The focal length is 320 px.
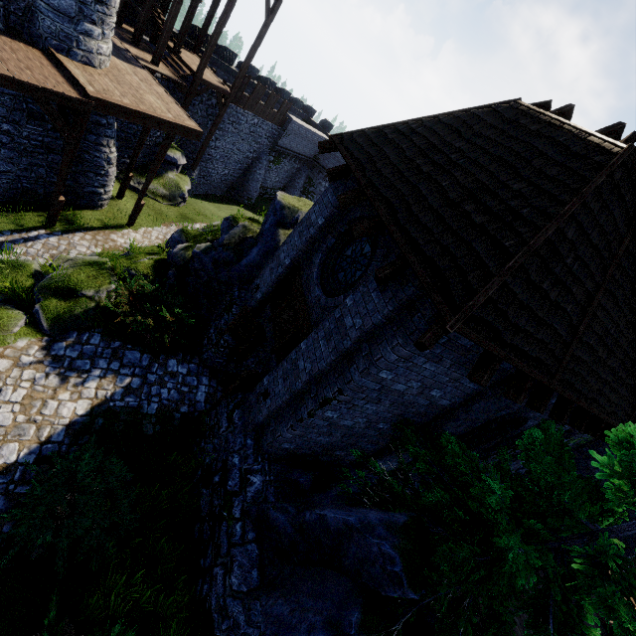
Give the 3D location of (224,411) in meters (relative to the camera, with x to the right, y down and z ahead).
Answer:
(-2.41, 2.41, 8.17)

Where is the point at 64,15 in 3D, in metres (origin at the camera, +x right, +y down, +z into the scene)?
(-8.42, -10.04, 10.55)

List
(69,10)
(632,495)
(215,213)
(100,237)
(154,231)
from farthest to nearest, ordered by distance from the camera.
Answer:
(215,213), (154,231), (100,237), (69,10), (632,495)

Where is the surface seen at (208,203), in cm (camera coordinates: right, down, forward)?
(-857, -896, 2481)

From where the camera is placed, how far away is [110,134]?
45.7 ft

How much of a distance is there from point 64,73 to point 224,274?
843 centimetres

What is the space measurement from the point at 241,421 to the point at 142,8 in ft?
69.1

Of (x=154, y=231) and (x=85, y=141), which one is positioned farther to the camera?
(x=154, y=231)

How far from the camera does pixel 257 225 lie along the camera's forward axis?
1377cm

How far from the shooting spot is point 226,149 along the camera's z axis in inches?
1041

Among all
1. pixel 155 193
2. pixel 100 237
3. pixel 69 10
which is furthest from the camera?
pixel 155 193

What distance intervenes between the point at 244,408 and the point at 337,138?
750 cm

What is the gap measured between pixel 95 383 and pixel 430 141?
10060 millimetres

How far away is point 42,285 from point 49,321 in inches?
45.8

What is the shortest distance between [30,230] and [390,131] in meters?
14.2

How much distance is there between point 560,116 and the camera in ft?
21.1

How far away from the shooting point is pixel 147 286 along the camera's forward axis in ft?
30.9

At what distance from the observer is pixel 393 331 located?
5.31 m

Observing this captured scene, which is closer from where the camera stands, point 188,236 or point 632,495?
point 632,495

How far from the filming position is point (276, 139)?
29.8 m

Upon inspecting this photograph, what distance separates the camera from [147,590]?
5.88 meters

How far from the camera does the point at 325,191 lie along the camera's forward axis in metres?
8.59

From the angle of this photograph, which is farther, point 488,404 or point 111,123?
point 111,123
